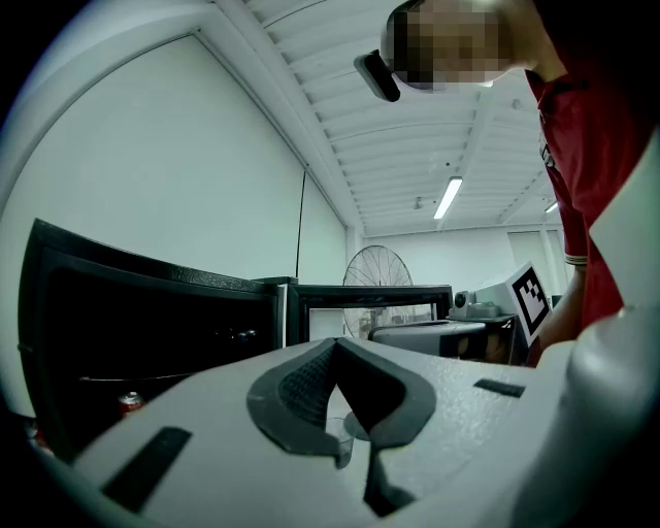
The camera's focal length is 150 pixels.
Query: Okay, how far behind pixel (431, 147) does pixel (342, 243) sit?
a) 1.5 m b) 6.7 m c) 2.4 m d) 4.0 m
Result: a)
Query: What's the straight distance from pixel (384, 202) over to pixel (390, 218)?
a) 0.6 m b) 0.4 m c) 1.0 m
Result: a)
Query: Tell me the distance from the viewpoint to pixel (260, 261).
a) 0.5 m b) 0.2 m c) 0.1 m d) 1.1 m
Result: d)
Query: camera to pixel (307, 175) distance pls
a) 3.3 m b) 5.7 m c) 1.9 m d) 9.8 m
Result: c)
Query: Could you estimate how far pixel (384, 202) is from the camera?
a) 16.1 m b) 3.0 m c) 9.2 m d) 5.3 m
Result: b)
